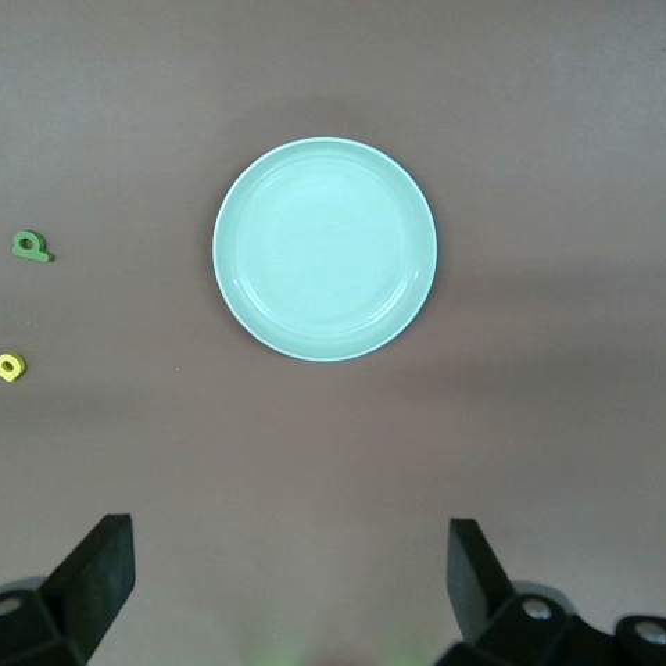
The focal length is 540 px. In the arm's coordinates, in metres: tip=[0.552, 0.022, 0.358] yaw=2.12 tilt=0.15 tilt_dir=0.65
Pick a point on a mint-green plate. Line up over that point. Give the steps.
Mint-green plate: at (325, 250)
Where the gripper would land: (310, 300)
Offset right in the image: about 0.015 m
Offset up in the image: about 0.046 m
Image right, in the arm's axes = (cos(yaw), sin(yaw)) = (cos(2.12), sin(2.12)) = (-0.522, 0.853)
Image up, in the arm's axes = (-sin(yaw), cos(yaw)) = (-0.853, -0.522)
Move = offset right * image right + offset up * image up = 0.015 * (-0.522, 0.853) + 0.046 * (-0.853, -0.522) = (-0.047, -0.011) m
New position = tip + move = (0.552, 0.022) + (-0.047, -0.011) = (0.505, 0.011) m
Length of the move = sqrt((-0.047)^2 + (-0.011)^2) = 0.048 m
Lined up to begin with (within 0.02 m)? 0.048 >= 0.02, so no
